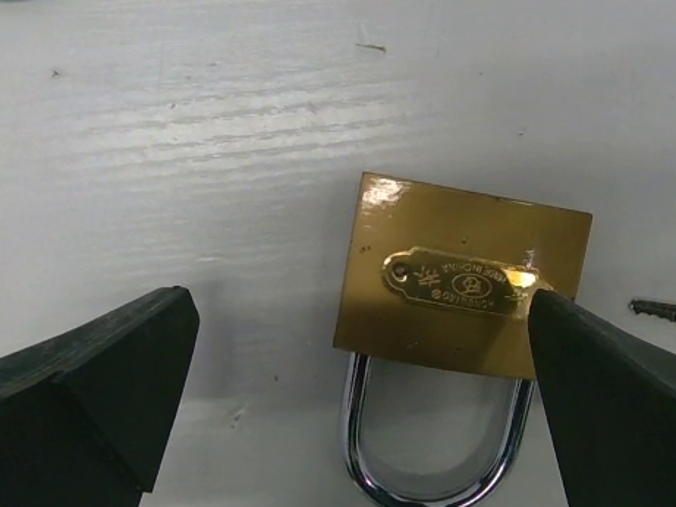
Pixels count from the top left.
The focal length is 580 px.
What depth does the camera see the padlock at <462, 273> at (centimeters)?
15.6 cm.
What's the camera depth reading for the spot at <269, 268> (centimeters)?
17.2 cm.
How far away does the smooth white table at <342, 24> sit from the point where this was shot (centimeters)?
16.3 cm.
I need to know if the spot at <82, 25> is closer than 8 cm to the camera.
No.
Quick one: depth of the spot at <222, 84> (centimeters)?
16.6 cm.
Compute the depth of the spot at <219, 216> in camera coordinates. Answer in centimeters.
17.1 cm.
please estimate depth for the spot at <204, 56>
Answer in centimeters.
16.5 cm.
